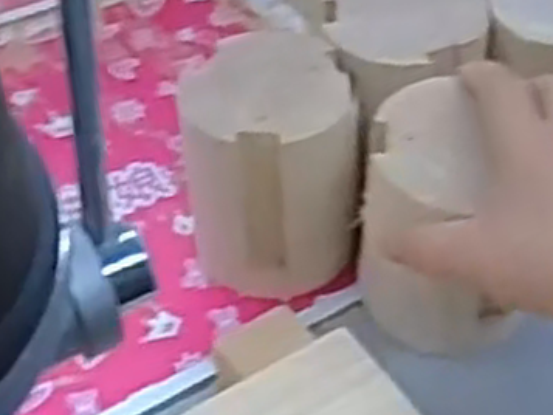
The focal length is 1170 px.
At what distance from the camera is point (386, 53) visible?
0.529 metres

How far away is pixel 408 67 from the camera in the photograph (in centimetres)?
51.7

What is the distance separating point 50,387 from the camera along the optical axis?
527 millimetres

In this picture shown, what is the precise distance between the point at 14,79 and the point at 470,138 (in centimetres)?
31.7

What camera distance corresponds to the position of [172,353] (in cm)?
54.2

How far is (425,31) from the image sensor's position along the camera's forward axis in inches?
21.10

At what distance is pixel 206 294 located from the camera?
1.851 feet

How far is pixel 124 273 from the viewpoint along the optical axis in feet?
0.855

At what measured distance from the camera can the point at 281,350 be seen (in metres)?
0.504

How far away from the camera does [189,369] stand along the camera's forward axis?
528 millimetres

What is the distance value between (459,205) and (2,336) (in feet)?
0.995

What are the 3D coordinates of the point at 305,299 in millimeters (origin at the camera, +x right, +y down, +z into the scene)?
(14, 43, 561)

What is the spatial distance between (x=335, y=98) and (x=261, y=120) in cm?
3.5

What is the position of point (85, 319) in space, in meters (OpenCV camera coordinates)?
(-0.041, 0.024, 0.255)

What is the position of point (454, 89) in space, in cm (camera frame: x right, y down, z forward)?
(7.4, -4.9, 48.7)
